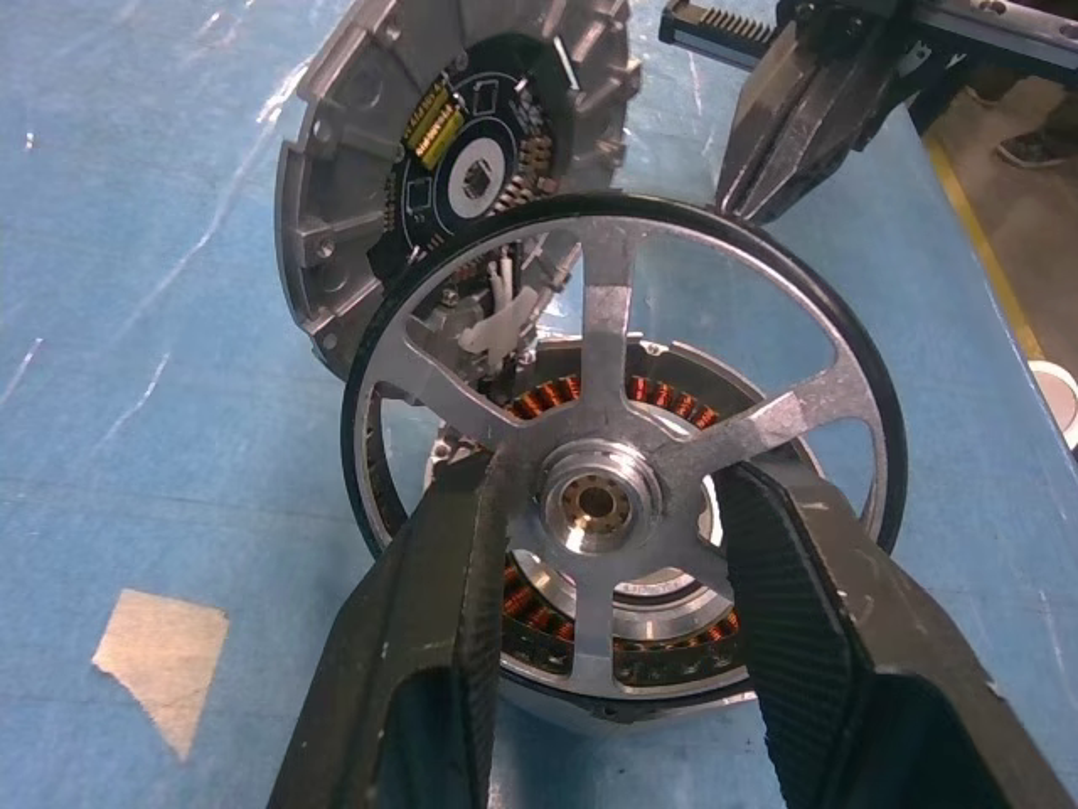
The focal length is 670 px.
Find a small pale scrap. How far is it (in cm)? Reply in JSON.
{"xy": [159, 648], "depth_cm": 14.2}
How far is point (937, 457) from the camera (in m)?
0.224
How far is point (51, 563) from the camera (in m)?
0.147
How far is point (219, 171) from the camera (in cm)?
22.2
